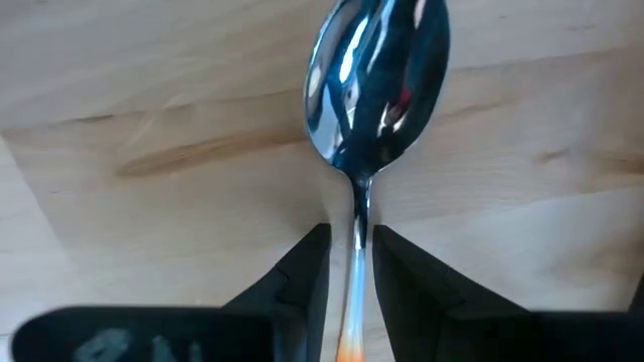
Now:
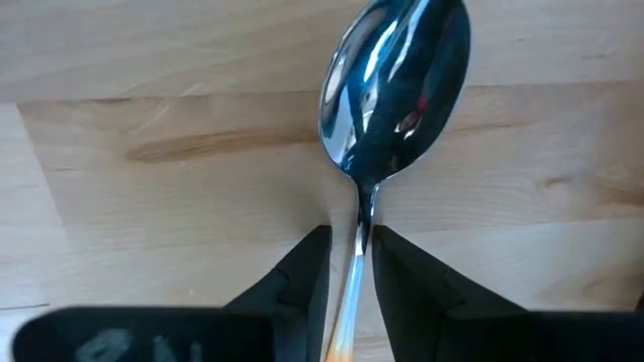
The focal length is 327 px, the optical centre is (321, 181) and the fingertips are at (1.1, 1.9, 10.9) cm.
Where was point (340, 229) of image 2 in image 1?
[338, 225]
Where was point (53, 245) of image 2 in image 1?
[53, 267]
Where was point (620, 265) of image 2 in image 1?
[625, 234]
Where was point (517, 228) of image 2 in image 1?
[517, 207]
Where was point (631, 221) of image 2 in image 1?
[631, 190]
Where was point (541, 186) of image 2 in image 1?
[537, 163]
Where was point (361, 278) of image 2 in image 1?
[363, 271]
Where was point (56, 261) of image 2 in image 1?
[56, 281]
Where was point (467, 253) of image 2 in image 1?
[468, 236]
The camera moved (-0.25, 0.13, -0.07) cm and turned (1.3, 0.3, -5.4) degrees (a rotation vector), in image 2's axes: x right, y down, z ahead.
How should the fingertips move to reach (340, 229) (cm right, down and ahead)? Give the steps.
Same point in image 1: (338, 225)
Lens distortion: small
Without the rotation = (338, 225) rotated by (-1.3, -0.3, 5.4) degrees = (332, 234)
Shift in x = 332 - 340 = -8 px, too small to triangulate
Depth by eye ~ 9.7 cm
Right of the camera = (x - centre x) * depth / focal length = (340 - 321) * 9.7 / 327 = 0.6 cm
Down from the camera = (y - centre y) * depth / focal length = (229 - 181) * 9.7 / 327 = 1.4 cm
Offset = (right, down, depth) - fingertips = (0.6, 1.4, 9.7) - (1.1, 1.9, 10.9) = (-0.5, -0.5, -1.2) cm
Would closing now pinch that exact spot? yes
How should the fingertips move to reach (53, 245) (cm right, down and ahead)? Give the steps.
Same point in image 1: (53, 267)
Lens distortion: small, but the parallax is too slight for a reliable depth
Depth by eye ~ 9.1 cm
Right of the camera = (x - centre x) * depth / focal length = (53 - 321) * 9.1 / 327 = -7.5 cm
Down from the camera = (y - centre y) * depth / focal length = (245 - 181) * 9.1 / 327 = 1.8 cm
Offset = (right, down, depth) - fingertips = (-7.5, 1.8, 9.1) - (1.1, 1.9, 10.9) = (-8.6, -0.1, -1.8) cm
Would closing now pinch that exact spot? no
